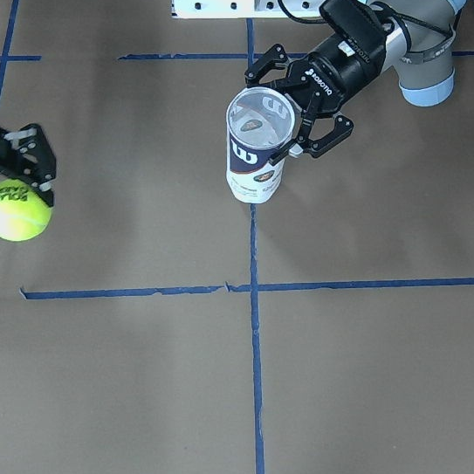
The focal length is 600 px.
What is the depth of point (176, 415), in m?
0.761
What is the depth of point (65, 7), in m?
1.016
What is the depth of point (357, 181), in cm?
91.3
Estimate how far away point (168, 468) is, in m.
0.739
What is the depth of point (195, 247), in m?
0.855
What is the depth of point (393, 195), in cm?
90.5
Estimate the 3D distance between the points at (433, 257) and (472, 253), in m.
0.059
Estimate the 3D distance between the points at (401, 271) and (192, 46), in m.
0.503
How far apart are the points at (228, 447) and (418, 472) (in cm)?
23.8
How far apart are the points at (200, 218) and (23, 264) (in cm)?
25.1
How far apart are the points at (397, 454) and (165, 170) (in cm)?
51.0
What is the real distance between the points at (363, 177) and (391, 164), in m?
0.049
